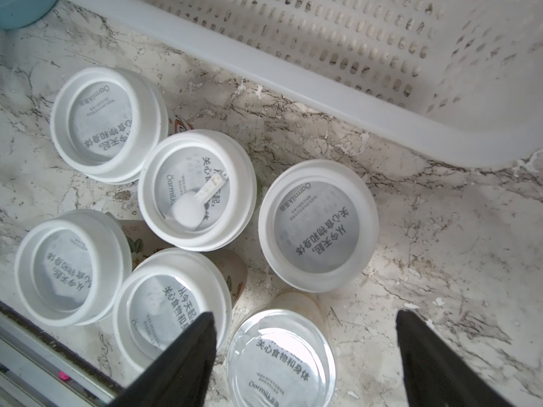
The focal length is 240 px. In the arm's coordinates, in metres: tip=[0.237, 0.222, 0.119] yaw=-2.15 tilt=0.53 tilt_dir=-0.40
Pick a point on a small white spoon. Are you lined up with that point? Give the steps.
Small white spoon: pixel (188, 211)
Going straight down, the gripper lands at: (308, 295)
Gap right in the picture ≈ -0.073 m
Gap up in the picture ≈ 0.042 m
Picture right, in the arm's axes = (cos(yaw), sin(yaw)) = (cos(-2.15), sin(-2.15)) = (-0.547, -0.837)
Picture up, in the arm's axes = (-sin(yaw), cos(yaw)) = (0.837, -0.547)
Move = gap right × picture right + gap up × picture up = -0.073 × (-0.547, -0.837) + 0.042 × (0.837, -0.547) = (0.075, 0.038) m
Goal = tip + move = (0.237, 0.222) + (0.075, 0.038) = (0.312, 0.260) m
Distance to move = √(0.075² + 0.038²) = 0.084 m
Lined up (within 0.02 m)? 0.084 ≥ 0.02, so no
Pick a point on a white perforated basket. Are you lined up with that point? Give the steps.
White perforated basket: pixel (430, 67)
Going straight down, the gripper lands at: (308, 295)
Gap right in the picture ≈ 0.095 m
Gap up in the picture ≈ 0.151 m
Picture right, in the arm's axes = (cos(yaw), sin(yaw)) = (cos(-2.15), sin(-2.15)) = (-0.547, -0.837)
Picture up, in the arm's axes = (-sin(yaw), cos(yaw)) = (0.837, -0.547)
Move = gap right × picture right + gap up × picture up = 0.095 × (-0.547, -0.837) + 0.151 × (0.837, -0.547) = (0.074, -0.162) m
Goal = tip + move = (0.237, 0.222) + (0.074, -0.162) = (0.311, 0.060) m
Distance to move = √(0.074² + (-0.162)²) = 0.178 m
Lined up (within 0.02 m)? 0.178 ≥ 0.02, so no
